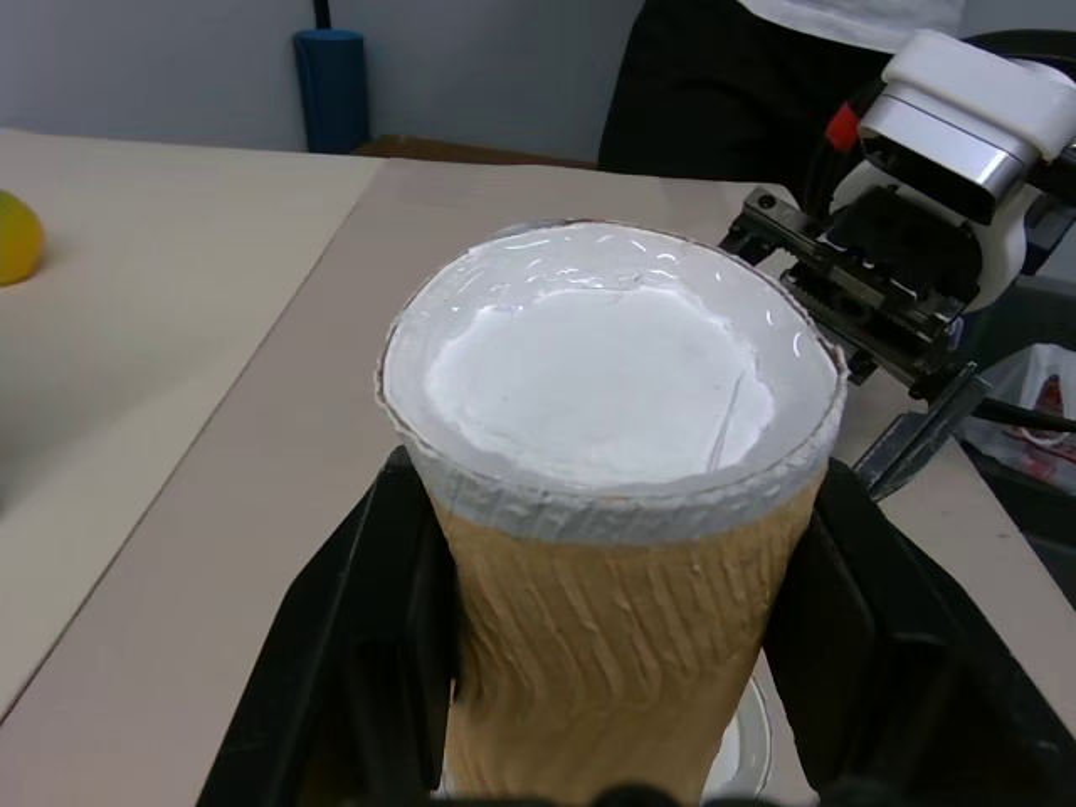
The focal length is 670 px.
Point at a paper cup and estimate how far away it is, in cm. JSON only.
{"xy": [614, 404], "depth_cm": 6.8}
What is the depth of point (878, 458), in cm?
19.1
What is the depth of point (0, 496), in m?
0.299
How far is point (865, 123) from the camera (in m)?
0.174
